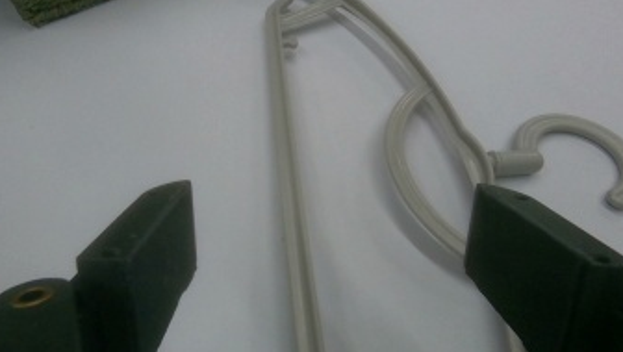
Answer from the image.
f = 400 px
The distance between the camera and the point at 596,117 comes out to twenty-four centimetres.
The distance between the camera and the point at 97,110 comes out to twenty-four centimetres.
The distance between the camera and the point at 230,228 comes out to nineteen centimetres.
The distance between the camera and the point at 134,321 comes out to seven centimetres.
The distance between the camera and the point at 32,78 comes out to twenty-six centimetres.
The distance between the camera and the point at 401,226 comes out to nineteen centimetres.
The segment joining the point at 230,228 and the point at 596,117 has a length of twenty-two centimetres.
The point at 421,343 lies at roughly sixteen centimetres from the camera.
